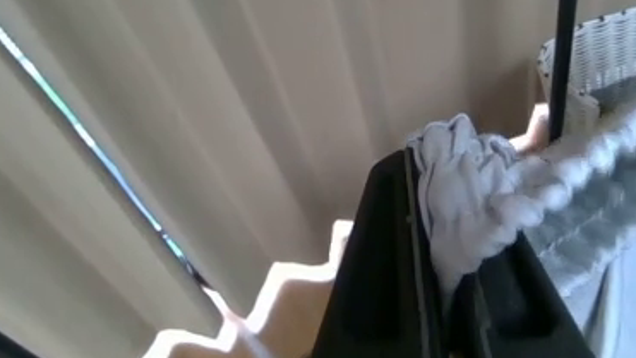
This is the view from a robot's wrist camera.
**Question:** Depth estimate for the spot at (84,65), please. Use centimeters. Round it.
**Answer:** I'd say 73 cm.

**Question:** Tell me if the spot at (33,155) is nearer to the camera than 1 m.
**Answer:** Yes.

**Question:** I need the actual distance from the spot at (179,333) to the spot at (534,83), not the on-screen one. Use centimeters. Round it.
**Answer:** Roughly 88 cm.

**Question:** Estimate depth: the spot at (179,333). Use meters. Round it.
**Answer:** Estimated at 1.14 m.

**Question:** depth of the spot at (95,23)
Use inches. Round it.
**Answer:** It's about 28 in away.

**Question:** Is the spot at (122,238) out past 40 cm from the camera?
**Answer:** Yes.

